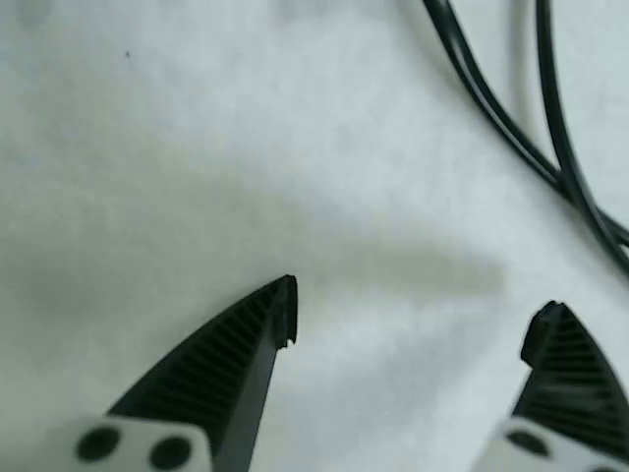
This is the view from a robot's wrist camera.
The spot at pixel x=410, y=363 nearer to the lens than the spot at pixel x=295, y=112? Write 1 for yes and 0 for no.
Answer:
0
